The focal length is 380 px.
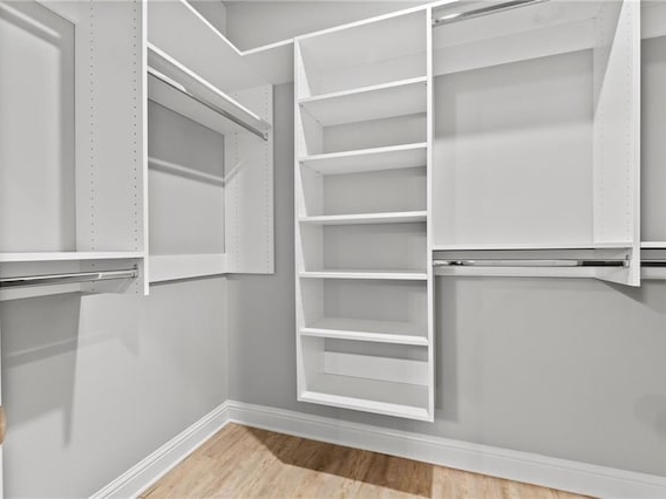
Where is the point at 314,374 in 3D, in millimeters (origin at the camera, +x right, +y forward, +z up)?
(-99, 2022, -664)

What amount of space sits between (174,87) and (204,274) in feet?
3.44

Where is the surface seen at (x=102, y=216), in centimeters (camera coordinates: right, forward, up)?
(-84, 137, 12)

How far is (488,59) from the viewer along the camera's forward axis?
1.87 metres

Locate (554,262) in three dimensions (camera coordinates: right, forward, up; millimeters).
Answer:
(915, 1601, -56)

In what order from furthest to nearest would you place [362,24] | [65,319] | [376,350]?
[376,350] > [362,24] > [65,319]

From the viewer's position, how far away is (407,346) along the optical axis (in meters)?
2.03

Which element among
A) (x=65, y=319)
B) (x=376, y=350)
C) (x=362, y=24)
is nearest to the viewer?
(x=65, y=319)

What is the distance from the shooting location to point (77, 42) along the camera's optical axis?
1.42m

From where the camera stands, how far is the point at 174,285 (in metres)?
2.00

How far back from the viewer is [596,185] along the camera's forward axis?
1733 mm

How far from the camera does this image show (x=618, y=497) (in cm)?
172

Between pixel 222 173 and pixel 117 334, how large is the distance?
1155 mm

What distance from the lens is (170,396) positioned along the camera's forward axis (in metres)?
1.96

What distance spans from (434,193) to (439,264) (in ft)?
1.46

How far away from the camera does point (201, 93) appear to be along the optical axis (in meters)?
1.76

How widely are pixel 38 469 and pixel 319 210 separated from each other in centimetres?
162

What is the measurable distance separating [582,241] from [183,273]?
77.3 inches

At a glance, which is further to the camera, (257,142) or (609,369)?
(257,142)

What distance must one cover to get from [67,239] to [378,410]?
4.79 ft

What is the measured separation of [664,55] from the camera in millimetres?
1651

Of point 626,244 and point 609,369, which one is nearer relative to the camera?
point 626,244

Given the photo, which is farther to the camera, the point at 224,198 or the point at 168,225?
the point at 224,198
